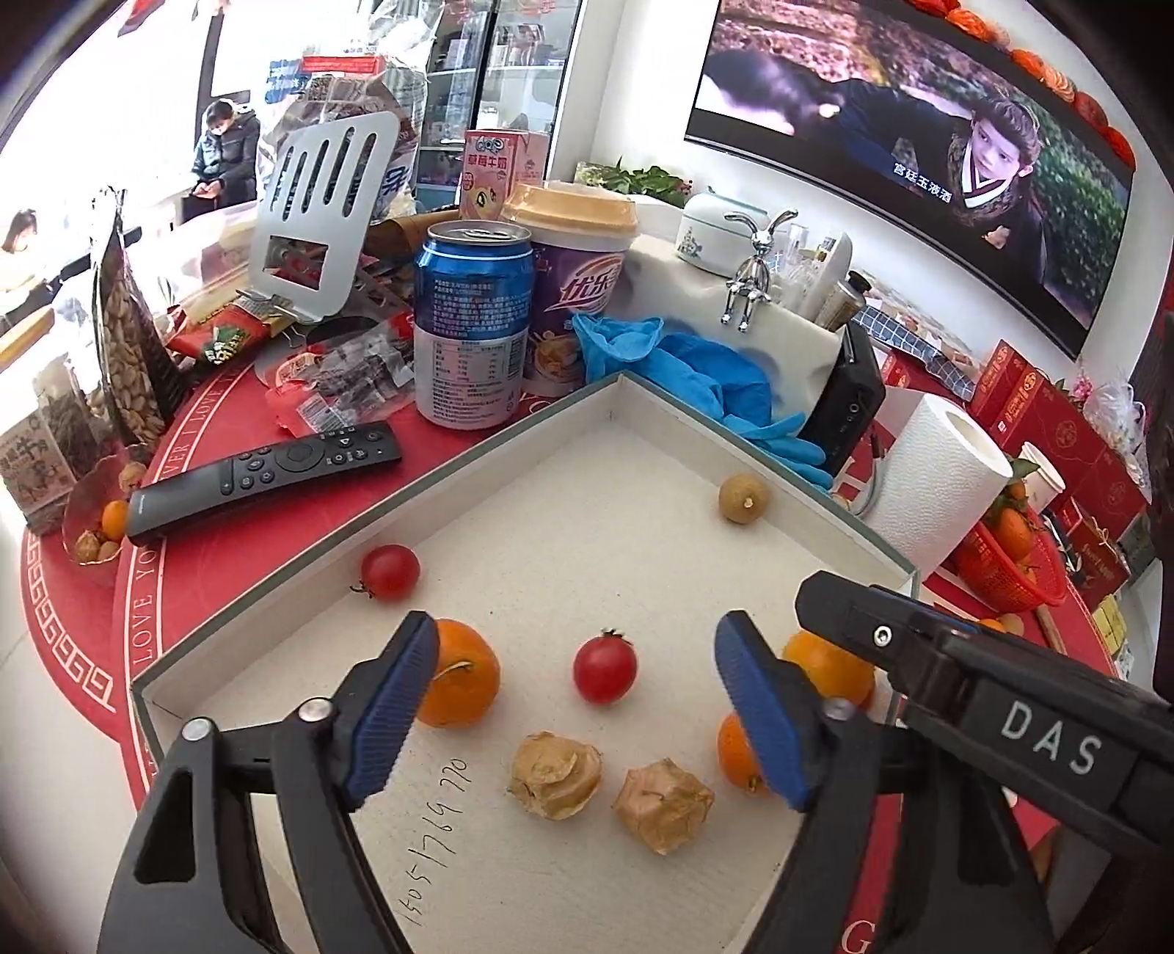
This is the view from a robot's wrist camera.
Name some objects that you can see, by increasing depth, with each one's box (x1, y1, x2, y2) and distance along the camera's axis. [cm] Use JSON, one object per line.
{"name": "dried physalis fruit", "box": [612, 758, 715, 856], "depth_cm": 10.7}
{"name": "dried physalis fruit", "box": [508, 732, 602, 820], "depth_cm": 11.0}
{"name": "red cherry tomato", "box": [573, 630, 638, 704], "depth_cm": 14.0}
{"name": "red cherry tomato", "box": [352, 545, 420, 601], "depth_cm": 15.7}
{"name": "blue metal can", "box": [414, 221, 535, 430], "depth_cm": 18.7}
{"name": "white paper towel roll", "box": [864, 394, 1012, 578], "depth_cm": 18.9}
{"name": "black remote control", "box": [127, 422, 402, 545], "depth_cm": 19.6}
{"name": "metal slotted spatula", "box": [249, 112, 400, 324], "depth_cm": 20.4}
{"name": "white shallow tray", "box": [134, 376, 916, 954], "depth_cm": 20.7}
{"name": "dried physalis fruit", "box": [718, 473, 770, 525], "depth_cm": 21.7}

